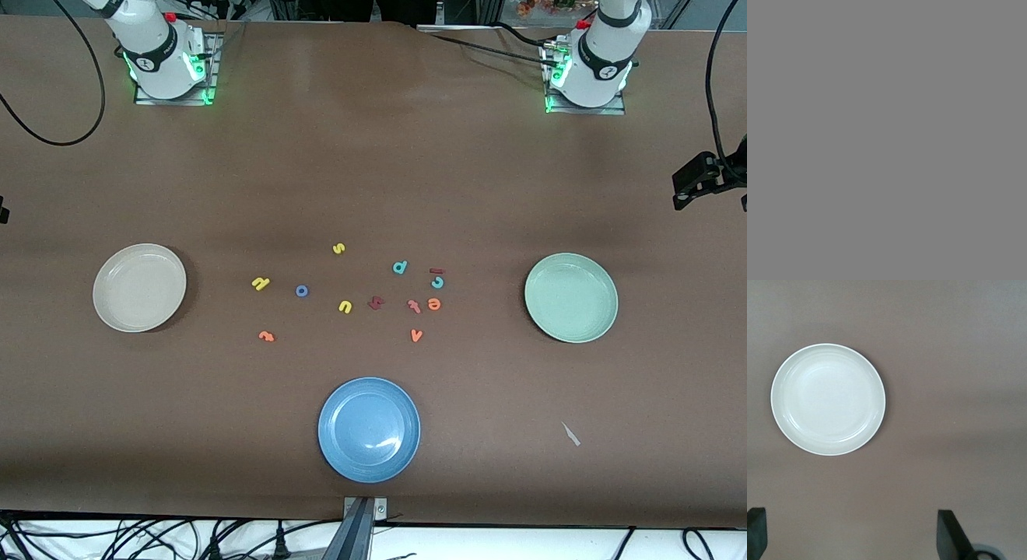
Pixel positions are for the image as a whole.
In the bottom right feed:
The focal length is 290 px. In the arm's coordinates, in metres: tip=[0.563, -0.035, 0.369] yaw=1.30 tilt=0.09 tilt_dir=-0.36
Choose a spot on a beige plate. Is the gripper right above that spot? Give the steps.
Beige plate: pixel (828, 398)
Where the gripper would land: (866, 401)
Gap right in the picture ≈ -0.069 m
Gap up in the picture ≈ 0.005 m
Picture right, in the arm's axes = (cos(yaw), sin(yaw)) = (cos(1.30), sin(1.30)) = (0.267, 0.964)
Picture up, in the arm's axes = (-sin(yaw), cos(yaw)) = (-0.964, 0.267)
Move = gap right × picture right + gap up × picture up = -0.069 × (0.267, 0.964) + 0.005 × (-0.964, 0.267) = (-0.023, -0.065) m
New position = tip + move = (0.563, -0.035) + (-0.023, -0.065) = (0.540, -0.100) m
Length of the move = √((-0.023)² + (-0.065)²) = 0.069 m
Lined up (within 0.02 m)? 0.069 ≥ 0.02, so no
